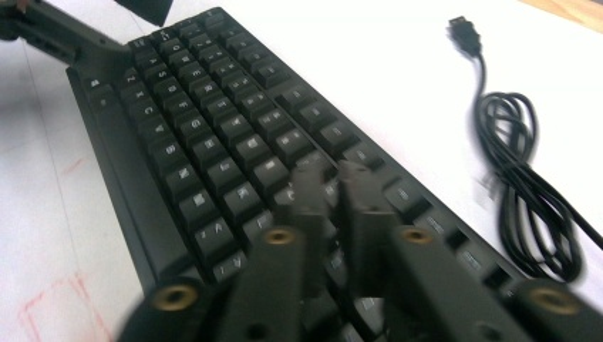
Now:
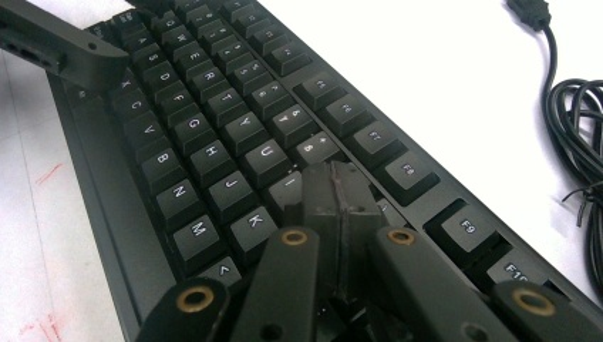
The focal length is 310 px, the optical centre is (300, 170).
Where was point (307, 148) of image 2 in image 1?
[285, 141]
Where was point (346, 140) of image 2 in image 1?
[314, 134]
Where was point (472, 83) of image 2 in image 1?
[420, 95]
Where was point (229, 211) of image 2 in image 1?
[223, 188]
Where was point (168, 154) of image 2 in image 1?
[175, 146]
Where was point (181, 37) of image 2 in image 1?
[184, 59]
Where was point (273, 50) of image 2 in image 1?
[260, 68]
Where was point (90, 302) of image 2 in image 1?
[109, 263]
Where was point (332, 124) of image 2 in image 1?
[304, 123]
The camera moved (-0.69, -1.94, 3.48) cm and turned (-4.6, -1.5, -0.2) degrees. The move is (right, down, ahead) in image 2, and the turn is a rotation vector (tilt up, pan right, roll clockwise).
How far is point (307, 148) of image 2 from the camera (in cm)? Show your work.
Same point in image 1: (285, 141)
Lens distortion: small
Corrected for the turn = (285, 141) rotated by (4.6, 1.5, 0.2) degrees = (293, 116)
Disparity in y = 116 - 148 = -32 px
Pixels from centre = 116 - 170 = -54 px
Depth = (focal length · move down - pixels from centre · move ahead) / disparity = (310 · (-1.94) - (-54) · 3.48) / (-32) = (-601.4 - (-187.92)) / (-32) = -413.48 / (-32) = 12.9 cm
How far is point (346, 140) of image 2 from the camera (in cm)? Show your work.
Same point in image 1: (314, 134)
Lens distortion: small
Corrected for the turn = (314, 134) rotated by (4.6, 1.5, 0.2) degrees = (323, 108)
Disparity in y = 108 - 140 = -32 px
Pixels from centre = 108 - 170 = -62 px
Depth = (focal length · move down - pixels from centre · move ahead) / disparity = (310 · (-1.94) - (-62) · 3.48) / (-32) = (-601.4 - (-215.76)) / (-32) = -385.64 / (-32) = 12.1 cm
